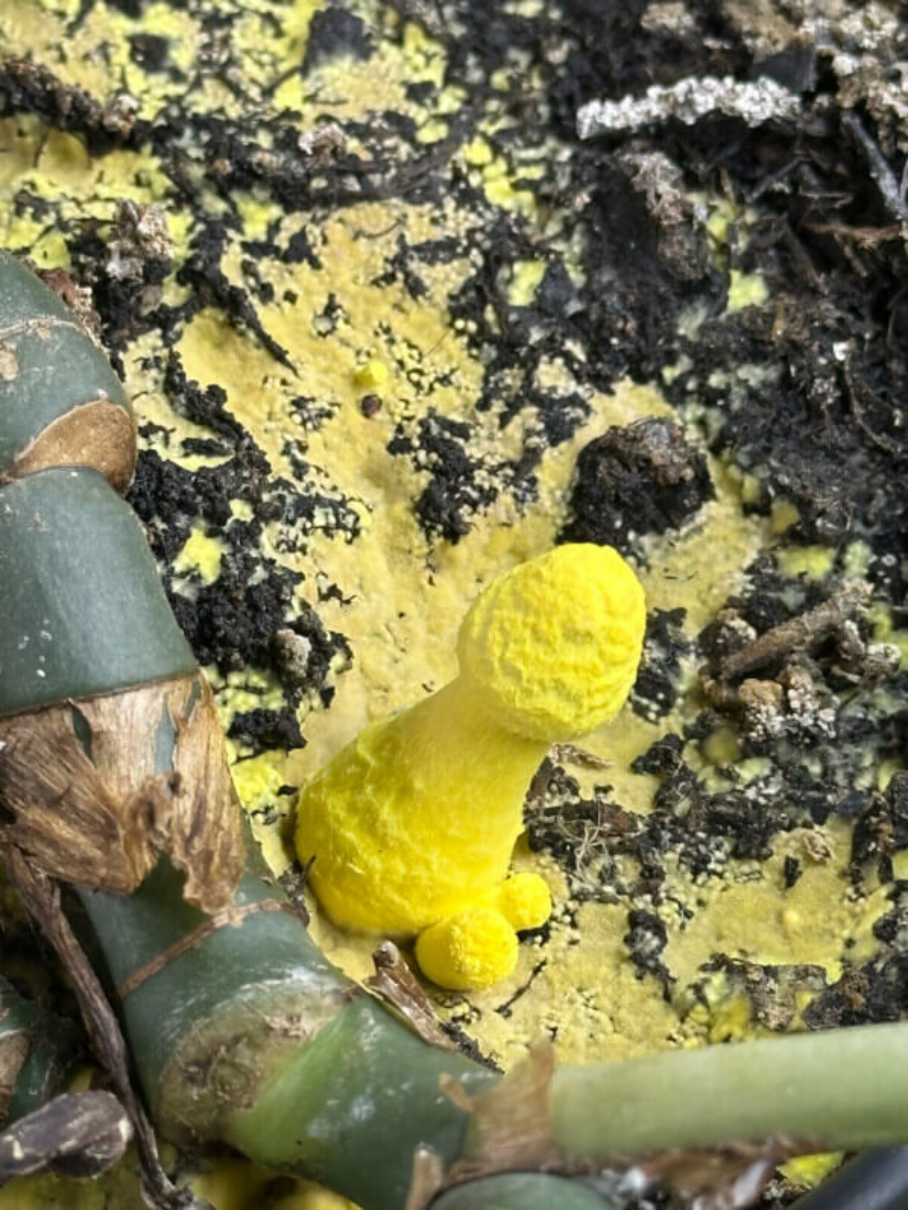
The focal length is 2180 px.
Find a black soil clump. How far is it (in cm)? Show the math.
Location: (636, 485)
Edge pixels: (561, 535), (696, 448)
Size in the image = sqrt((696 - 561)^2 + (535 - 448)^2) = 161 px
Actual size ≈ 1.5 cm
Depth = focal length * actual size / size in the image = 2180 * 1.5 / 161 = 20.3 cm
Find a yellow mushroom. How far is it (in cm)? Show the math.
Location: (472, 765)
Edge pixels: (372, 929), (609, 547)
Size in the image = sqrt((609 - 372)^2 + (929 - 547)^2) = 450 px
Actual size ≈ 3.6 cm
Depth = focal length * actual size / size in the image = 2180 * 3.6 / 450 = 17.4 cm
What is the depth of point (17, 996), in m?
0.156
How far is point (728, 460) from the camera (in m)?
0.208
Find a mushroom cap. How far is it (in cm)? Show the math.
Location: (556, 641)
Edge pixels: (500, 723), (617, 551)
Size in the image = sqrt((617 - 500)^2 + (723 - 551)^2) = 208 px
Actual size ≈ 1.5 cm
Depth = focal length * actual size / size in the image = 2180 * 1.5 / 208 = 15.7 cm
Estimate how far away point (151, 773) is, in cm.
15.5
